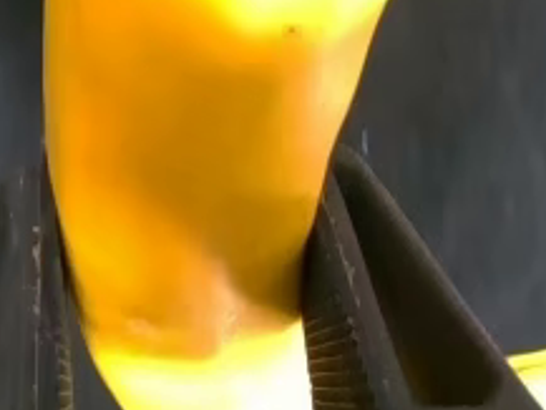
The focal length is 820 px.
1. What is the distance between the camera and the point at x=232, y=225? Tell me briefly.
From the lens, the point at x=232, y=225 is about 9.3 centimeters away.
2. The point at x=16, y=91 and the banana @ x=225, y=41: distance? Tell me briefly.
The real-world distance between the point at x=16, y=91 and the banana @ x=225, y=41 is approximately 11.4 centimeters.
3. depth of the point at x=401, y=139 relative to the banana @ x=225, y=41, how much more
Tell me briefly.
The difference in camera distance, the point at x=401, y=139 minus the banana @ x=225, y=41, is 19.0 centimeters.
